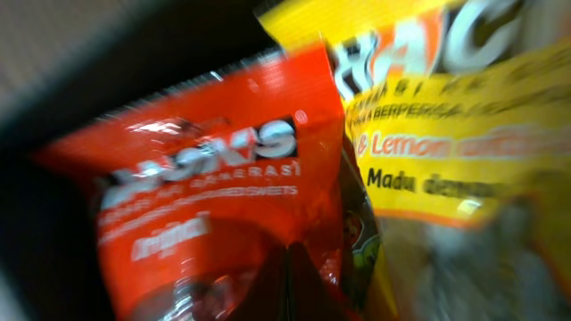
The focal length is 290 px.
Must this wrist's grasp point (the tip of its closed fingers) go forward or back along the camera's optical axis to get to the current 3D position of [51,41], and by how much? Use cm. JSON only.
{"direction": "forward", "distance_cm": 6.7}

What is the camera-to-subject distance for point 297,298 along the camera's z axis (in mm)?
62

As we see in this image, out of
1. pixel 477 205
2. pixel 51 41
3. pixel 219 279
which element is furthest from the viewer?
pixel 51 41

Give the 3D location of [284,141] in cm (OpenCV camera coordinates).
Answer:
(0.0, -0.6, 9.8)

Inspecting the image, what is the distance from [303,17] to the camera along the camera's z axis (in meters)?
0.091

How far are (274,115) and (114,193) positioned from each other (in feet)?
0.211

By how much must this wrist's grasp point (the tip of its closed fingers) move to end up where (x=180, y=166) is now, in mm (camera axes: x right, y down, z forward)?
(-36, -32, 6)

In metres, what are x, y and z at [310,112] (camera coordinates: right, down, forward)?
(0.010, -0.016, 0.098)

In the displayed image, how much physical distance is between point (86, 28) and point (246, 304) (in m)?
0.173

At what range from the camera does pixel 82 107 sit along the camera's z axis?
95 millimetres

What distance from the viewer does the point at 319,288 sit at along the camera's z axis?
0.213 feet

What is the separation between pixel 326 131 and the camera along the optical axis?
0.098m

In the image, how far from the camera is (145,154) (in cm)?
10.5

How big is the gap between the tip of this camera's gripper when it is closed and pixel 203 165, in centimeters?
4.3

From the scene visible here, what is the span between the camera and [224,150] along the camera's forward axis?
100 millimetres

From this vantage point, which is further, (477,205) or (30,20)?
(30,20)

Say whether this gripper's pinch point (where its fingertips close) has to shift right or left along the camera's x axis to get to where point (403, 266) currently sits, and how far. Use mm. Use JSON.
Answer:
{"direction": "right", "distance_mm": 27}

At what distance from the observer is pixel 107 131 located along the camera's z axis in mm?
99

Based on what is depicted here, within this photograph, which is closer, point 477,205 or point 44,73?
point 477,205

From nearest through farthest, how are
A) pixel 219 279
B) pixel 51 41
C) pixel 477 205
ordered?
pixel 477 205 < pixel 219 279 < pixel 51 41

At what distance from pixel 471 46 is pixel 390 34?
0.021 m

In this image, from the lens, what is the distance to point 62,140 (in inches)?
3.94

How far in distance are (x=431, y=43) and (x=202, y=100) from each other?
6.9 centimetres

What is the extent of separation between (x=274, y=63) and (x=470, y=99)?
57 millimetres

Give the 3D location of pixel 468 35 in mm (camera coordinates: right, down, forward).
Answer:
(41, -27, 63)

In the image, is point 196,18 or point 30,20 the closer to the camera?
point 196,18

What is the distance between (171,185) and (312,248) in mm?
52
